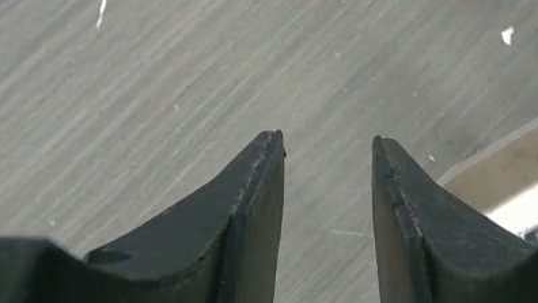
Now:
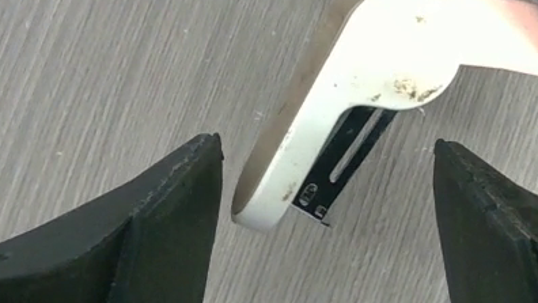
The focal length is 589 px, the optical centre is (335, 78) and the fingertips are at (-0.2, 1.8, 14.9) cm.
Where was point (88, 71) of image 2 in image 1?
[235, 48]
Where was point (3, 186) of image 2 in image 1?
[113, 112]
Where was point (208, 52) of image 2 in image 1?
[349, 83]
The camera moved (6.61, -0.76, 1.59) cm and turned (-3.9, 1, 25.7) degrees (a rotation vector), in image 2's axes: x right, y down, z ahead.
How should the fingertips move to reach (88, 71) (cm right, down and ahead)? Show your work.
In image 1: (235, 48)
Lens distortion: small
Without the rotation = (235, 48) rotated by (3.9, -1, -25.7) degrees = (212, 58)
Disparity in x = 212 - 88 = 124 px
Pixels from centre = 212 - 335 = -123 px
Depth = (focal length · move right - pixels from centre · move ahead) / disparity = (589 · 6.61 - (-123) · 1.59) / 124 = (3893.29 - (-195.57)) / 124 = 4088.86 / 124 = 33.0 cm
Right of the camera = (x - centre x) · depth / focal length = (88 - 335) · 33.0 / 589 = -13.8 cm
Down from the camera = (y - centre y) · depth / focal length = (71 - 78) · 33.0 / 589 = -0.4 cm
From the fingertips = (right, down, depth) - fingertips = (-13.8, -0.4, 33.0) - (-0.2, 1.8, 14.9) = (-13.6, -2.2, 18.1) cm
Between the fingers? no
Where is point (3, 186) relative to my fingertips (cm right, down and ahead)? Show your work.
In image 1: (113, 112)
Lens distortion: small
Without the rotation = (113, 112) rotated by (3.9, -1, -25.7) degrees = (131, 168)
Disparity in x = 131 - 3 = 128 px
Pixels from centre = 131 - 335 = -204 px
Depth = (focal length · move right - pixels from centre · move ahead) / disparity = (589 · 6.61 - (-204) · 1.59) / 128 = (3893.29 - (-324.36)) / 128 = 4217.65 / 128 = 33.0 cm
Right of the camera ≈ -18.8 cm
Down from the camera ≈ 6.1 cm
From the fingertips = (right, down, depth) - fingertips = (-18.8, 6.1, 33.0) - (-0.2, 1.8, 14.9) = (-18.6, 4.3, 18.1) cm
Between the fingers? no
